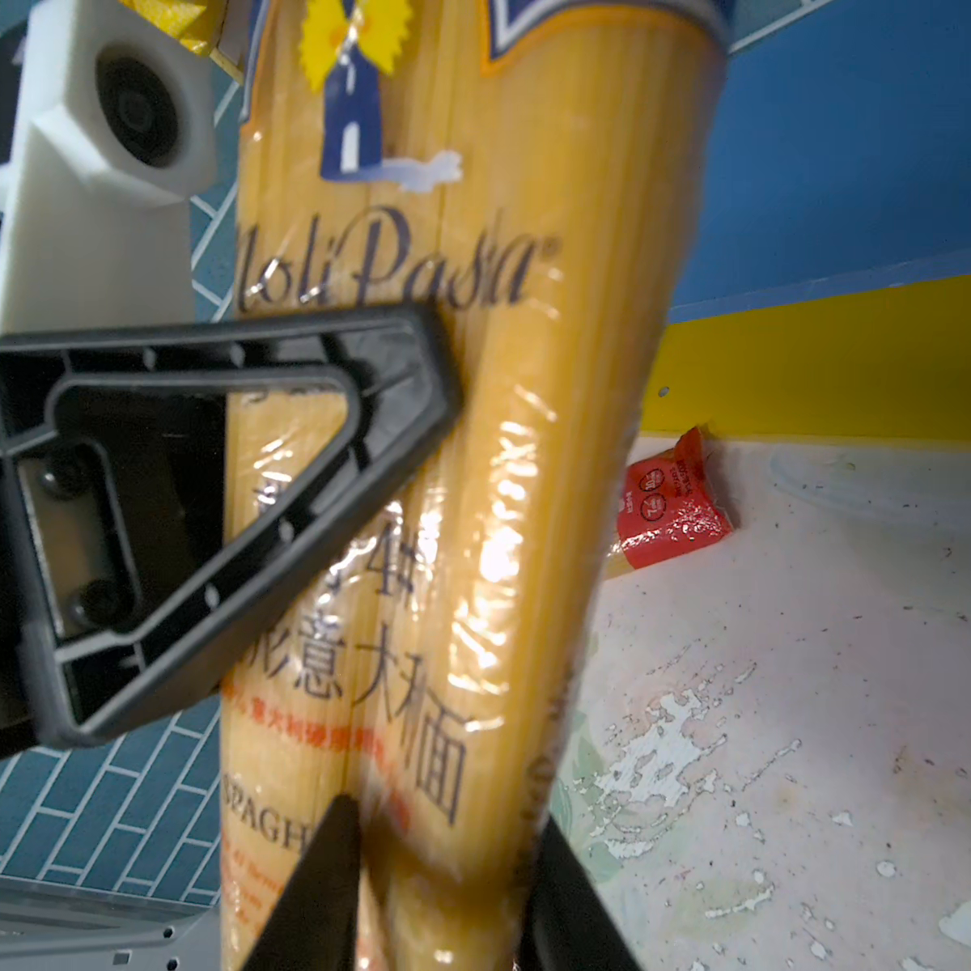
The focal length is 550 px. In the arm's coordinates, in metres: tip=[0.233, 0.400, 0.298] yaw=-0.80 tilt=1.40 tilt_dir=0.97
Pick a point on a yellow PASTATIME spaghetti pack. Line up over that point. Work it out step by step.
Yellow PASTATIME spaghetti pack: pixel (472, 153)
Going straight down, the gripper lands at: (423, 822)
Gap right in the picture: about 0.069 m
Gap up in the picture: about 0.036 m
Picture right, in the arm's axes = (cos(yaw), sin(yaw)) = (cos(-0.80), sin(-0.80)) = (0.697, -0.717)
Picture up, in the arm's axes = (-sin(yaw), cos(yaw)) = (0.717, 0.697)
Move = gap right * picture right + gap up * picture up = 0.069 * (0.697, -0.717) + 0.036 * (0.717, 0.697) = (0.074, -0.024) m
New position = tip + move = (0.233, 0.400) + (0.074, -0.024) = (0.307, 0.376) m
Length of the move = sqrt(0.074^2 + (-0.024)^2) = 0.078 m
Lined up already (within 0.02 m)? 0.078 >= 0.02, so no
